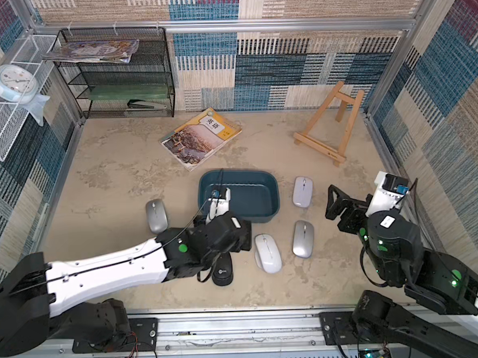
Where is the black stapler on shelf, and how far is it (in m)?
(133, 104), 1.108 m
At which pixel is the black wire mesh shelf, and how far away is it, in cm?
(142, 87), 113.8 cm
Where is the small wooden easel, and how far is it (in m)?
(312, 143), 1.065 m
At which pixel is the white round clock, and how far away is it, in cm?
(18, 84), 76.6 cm
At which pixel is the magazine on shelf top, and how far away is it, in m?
(118, 51), 0.887 m
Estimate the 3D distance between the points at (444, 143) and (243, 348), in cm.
78.8
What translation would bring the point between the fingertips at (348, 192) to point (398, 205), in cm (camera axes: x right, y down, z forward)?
3.0, 0.2, -13.5
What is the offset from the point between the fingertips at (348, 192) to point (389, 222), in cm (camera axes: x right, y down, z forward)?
-2.3, 1.5, -19.9
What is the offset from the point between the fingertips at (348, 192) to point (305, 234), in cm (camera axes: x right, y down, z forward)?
-3.8, 15.5, 19.9
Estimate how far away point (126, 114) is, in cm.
109.1
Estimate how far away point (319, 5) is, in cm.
92.4
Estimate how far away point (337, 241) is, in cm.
89.7
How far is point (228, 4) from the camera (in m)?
0.920
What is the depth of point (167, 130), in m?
1.173
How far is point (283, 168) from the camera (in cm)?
104.8
